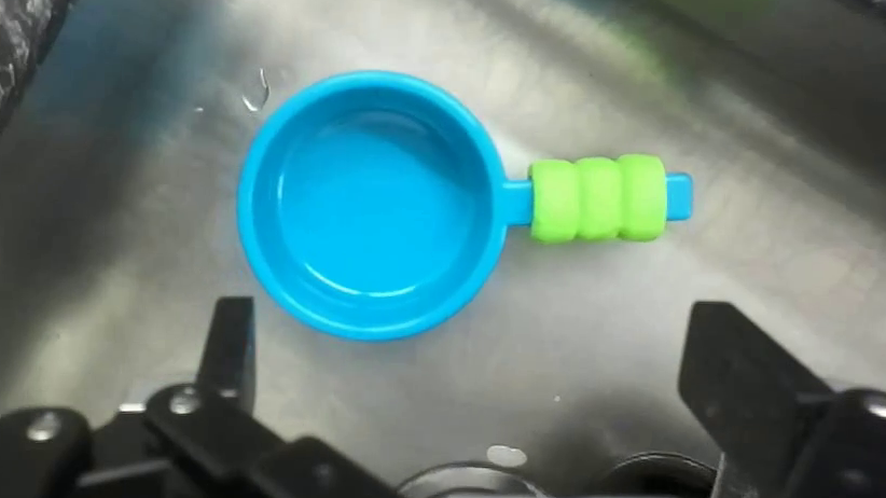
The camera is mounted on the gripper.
open gripper how much for the green handle? Answer in centimeters. -> 3.4cm
Which one's nearer, the green handle or the blue pan? -> the green handle
Can you estimate how long the green handle is? Answer in centimeters. -> 5.2cm
